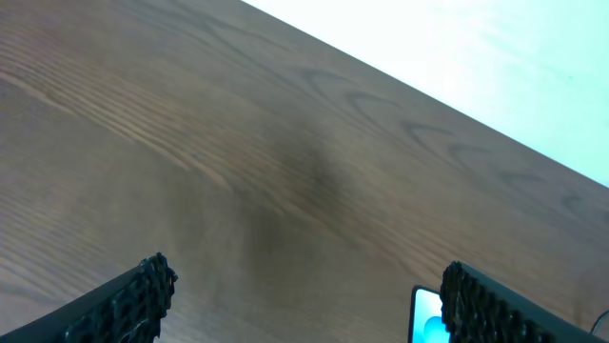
Input: Move the jaws to point at the phone: how far each way? A rough figure will do. Don't use digits.
Output: sixteen centimetres right, twenty-six centimetres down
Input: How far is the phone in front of your fingers, counting only the direction they point? A rough figure will do. Don't use digits.
Output: twenty-one centimetres
